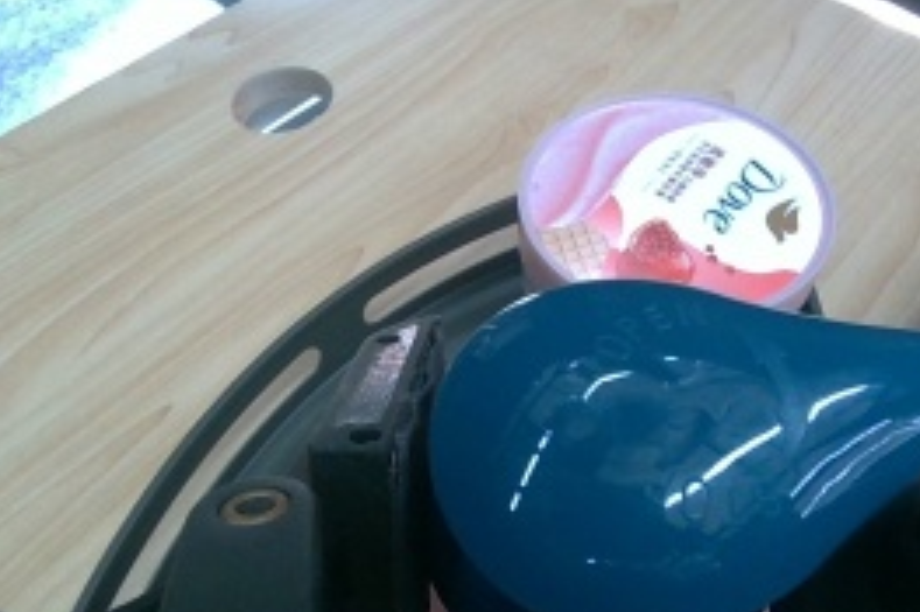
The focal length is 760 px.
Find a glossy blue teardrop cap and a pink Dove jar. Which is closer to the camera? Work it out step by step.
Glossy blue teardrop cap: at (680, 431), depth ≈ 7.2 cm
Pink Dove jar: at (669, 190), depth ≈ 23.3 cm
Comparison: 7.2 < 23.3
Answer: glossy blue teardrop cap
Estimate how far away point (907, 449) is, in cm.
7.4
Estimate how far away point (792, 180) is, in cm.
23.5
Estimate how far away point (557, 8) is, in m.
0.409
